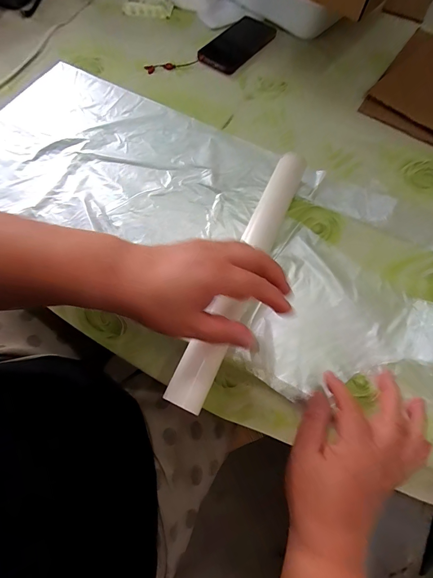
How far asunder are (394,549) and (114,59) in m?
1.085

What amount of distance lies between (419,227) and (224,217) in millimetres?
272

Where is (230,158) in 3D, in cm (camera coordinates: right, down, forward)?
(2.1, -20.1, 47.0)

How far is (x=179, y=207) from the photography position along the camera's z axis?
1.415ft

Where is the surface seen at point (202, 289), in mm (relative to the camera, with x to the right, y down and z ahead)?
(-11, 0, 238)

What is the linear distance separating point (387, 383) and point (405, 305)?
0.127 meters

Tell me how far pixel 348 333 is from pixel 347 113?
1.285 ft

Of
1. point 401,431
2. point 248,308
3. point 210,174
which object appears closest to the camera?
point 401,431

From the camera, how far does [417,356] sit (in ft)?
1.132

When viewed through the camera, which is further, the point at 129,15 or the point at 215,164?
the point at 129,15

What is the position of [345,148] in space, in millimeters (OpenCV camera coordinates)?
(206, -224, 486)

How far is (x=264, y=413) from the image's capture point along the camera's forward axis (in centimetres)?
42.9

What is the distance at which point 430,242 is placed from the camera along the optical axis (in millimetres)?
414

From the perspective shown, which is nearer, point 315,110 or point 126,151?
point 126,151

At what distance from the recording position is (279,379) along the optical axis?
0.335m

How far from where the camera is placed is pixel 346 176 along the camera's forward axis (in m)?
0.460

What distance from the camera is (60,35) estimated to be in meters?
0.577

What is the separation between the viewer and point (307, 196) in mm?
441

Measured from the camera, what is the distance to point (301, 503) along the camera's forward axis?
0.247 meters

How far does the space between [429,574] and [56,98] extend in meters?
1.056

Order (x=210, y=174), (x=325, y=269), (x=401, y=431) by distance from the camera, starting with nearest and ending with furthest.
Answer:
(x=401, y=431)
(x=325, y=269)
(x=210, y=174)

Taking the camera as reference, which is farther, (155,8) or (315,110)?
(155,8)

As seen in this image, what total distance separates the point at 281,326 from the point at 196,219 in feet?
0.614
